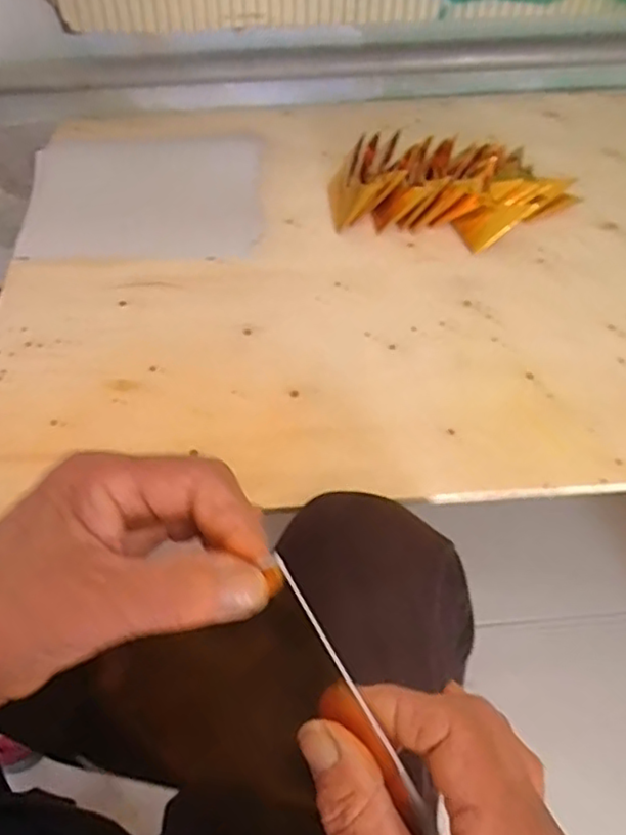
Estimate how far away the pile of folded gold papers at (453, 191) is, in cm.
71.5
